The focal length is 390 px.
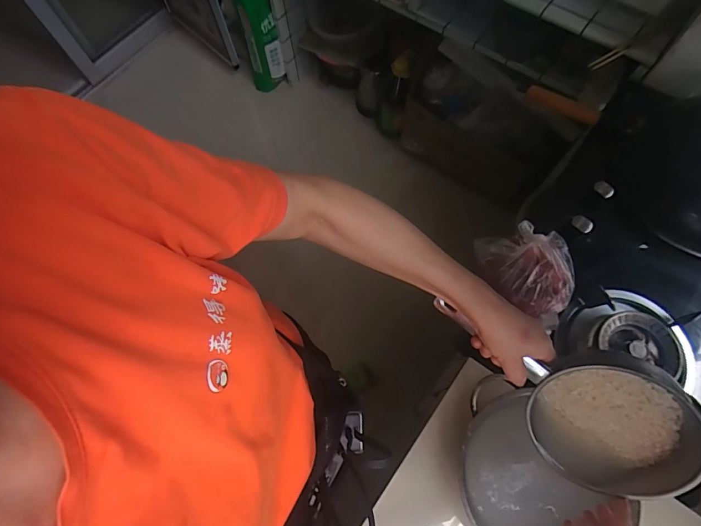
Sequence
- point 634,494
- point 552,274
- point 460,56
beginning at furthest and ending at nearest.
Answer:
point 460,56
point 552,274
point 634,494

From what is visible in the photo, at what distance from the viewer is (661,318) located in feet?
2.17

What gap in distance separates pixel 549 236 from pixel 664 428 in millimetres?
312

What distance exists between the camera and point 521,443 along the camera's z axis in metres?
0.54

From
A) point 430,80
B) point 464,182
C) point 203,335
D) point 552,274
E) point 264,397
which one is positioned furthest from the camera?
point 464,182

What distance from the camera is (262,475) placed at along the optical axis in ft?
0.95

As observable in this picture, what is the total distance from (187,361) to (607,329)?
0.65m

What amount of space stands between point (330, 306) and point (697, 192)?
117.3cm

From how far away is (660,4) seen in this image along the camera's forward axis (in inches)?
32.08

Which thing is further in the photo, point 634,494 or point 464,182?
point 464,182

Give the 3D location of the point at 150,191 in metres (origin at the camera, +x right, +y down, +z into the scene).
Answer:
(-0.114, -0.041, 0.223)

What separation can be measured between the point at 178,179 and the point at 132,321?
90 millimetres

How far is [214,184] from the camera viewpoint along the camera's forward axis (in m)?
0.27

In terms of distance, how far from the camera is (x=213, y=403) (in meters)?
0.25

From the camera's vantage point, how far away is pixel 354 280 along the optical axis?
1.53 meters

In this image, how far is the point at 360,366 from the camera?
138.0 cm

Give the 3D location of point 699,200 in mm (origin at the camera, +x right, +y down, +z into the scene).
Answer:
(606, -109, 696)

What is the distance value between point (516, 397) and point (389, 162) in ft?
4.77

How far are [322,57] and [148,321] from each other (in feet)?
5.85

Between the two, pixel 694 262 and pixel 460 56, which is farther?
pixel 460 56

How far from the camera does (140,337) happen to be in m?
0.21

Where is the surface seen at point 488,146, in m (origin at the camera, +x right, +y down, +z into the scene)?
(0.491, -0.414, 1.413)

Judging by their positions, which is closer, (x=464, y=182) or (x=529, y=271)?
(x=529, y=271)
